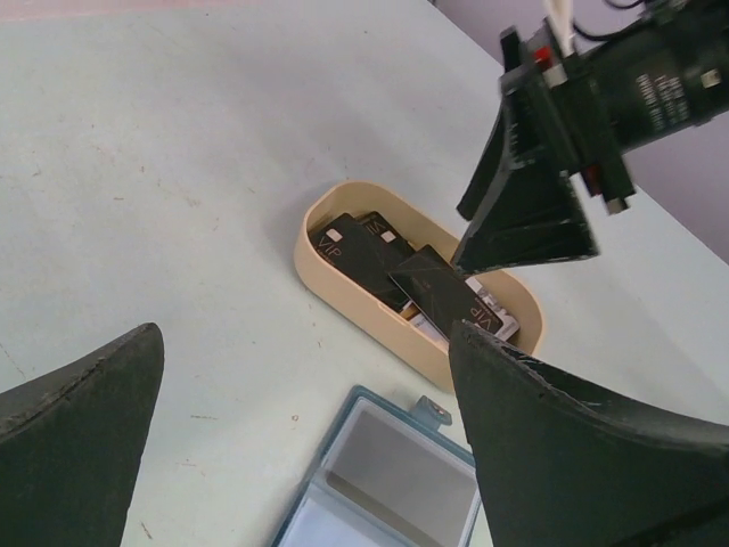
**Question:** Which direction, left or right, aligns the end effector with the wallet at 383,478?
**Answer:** right

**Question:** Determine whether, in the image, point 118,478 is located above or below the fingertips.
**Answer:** below

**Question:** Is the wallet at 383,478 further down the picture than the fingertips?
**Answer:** yes

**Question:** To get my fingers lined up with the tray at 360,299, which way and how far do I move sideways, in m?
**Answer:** right by 0.035

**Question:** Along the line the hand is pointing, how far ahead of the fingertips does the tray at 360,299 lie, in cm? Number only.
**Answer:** 11.8

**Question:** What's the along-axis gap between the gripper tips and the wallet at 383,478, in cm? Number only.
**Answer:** 1.2

